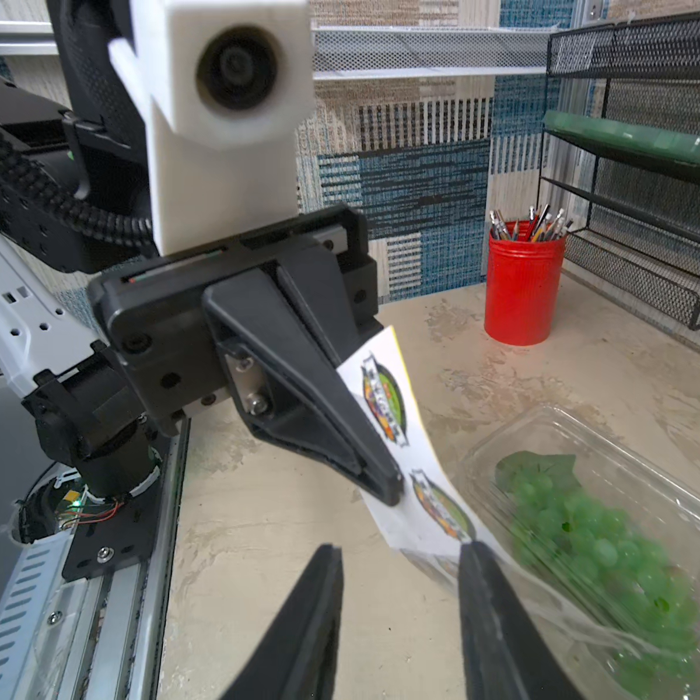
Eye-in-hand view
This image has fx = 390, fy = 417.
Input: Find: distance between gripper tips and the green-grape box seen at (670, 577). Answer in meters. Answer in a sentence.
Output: Measured from the fingertips, the green-grape box is 0.294 m away.
